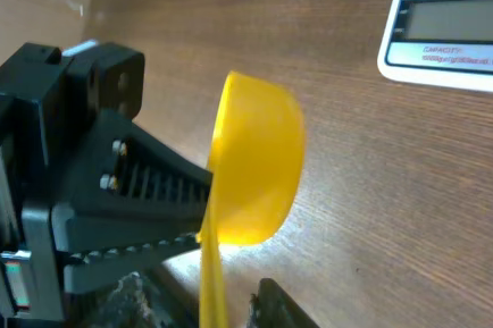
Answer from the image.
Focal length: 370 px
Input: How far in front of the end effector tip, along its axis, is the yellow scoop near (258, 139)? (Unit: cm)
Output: Approximately 4.6 cm.
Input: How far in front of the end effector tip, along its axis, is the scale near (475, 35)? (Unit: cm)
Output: Approximately 12.8 cm.
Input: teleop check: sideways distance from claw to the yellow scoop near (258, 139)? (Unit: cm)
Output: Just about 1.9 cm right.
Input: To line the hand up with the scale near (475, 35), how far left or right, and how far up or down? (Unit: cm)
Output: Correction is 14.1 cm right and 5.1 cm up.
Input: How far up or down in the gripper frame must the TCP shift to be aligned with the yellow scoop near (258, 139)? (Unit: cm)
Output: Estimate: 2.5 cm up.
